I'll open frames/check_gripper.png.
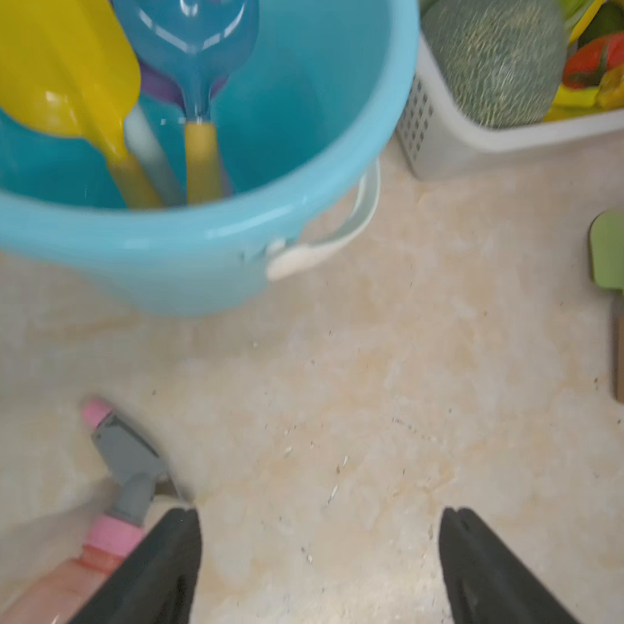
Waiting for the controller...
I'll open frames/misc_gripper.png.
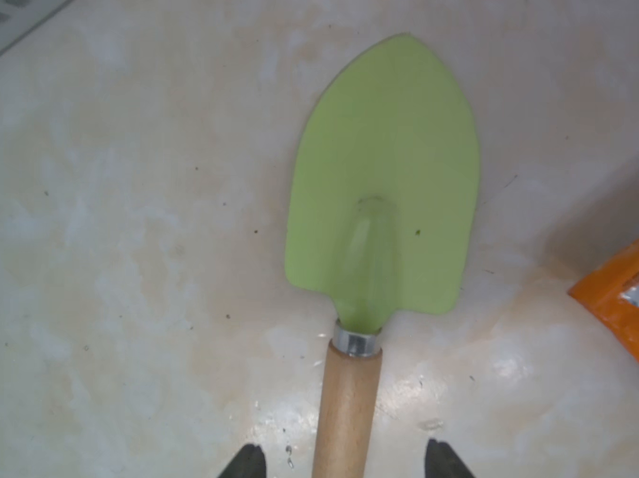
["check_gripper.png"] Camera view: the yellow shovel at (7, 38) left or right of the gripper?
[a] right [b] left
b
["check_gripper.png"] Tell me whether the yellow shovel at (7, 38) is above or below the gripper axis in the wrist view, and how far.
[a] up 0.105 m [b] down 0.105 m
a
